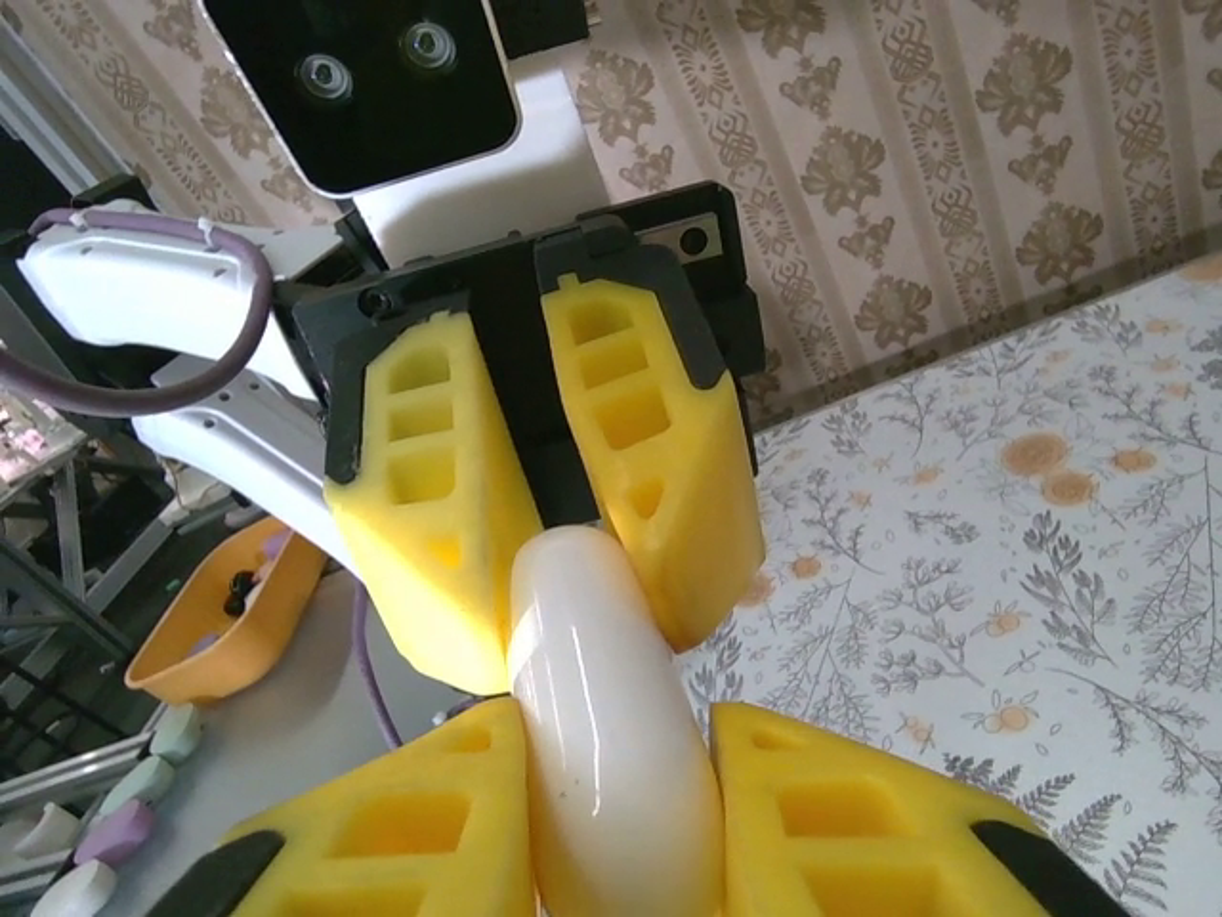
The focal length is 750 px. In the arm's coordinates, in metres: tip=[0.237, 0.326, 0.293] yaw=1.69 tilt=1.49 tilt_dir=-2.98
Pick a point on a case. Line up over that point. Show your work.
Case: pixel (604, 738)
Going straight down, the gripper lands at: (626, 742)
Error right in the image ≈ 0.004 m
Error up in the image ≈ -0.011 m
Image right, in the arm's axes = (cos(yaw), sin(yaw)) = (cos(1.69), sin(1.69)) = (-0.119, 0.993)
Image up, in the arm's axes = (-sin(yaw), cos(yaw)) = (-0.993, -0.119)
Move = error right * image right + error up * image up = 0.004 * (-0.119, 0.993) + (-0.011) * (-0.993, -0.119) = (0.010, 0.005) m
Goal = tip + move = (0.237, 0.326) + (0.010, 0.005) = (0.247, 0.331) m
Distance to move = sqrt(0.010^2 + 0.005^2) = 0.011 m
Lined up to begin with (within 0.02 m)? 0.011 < 0.02, so yes
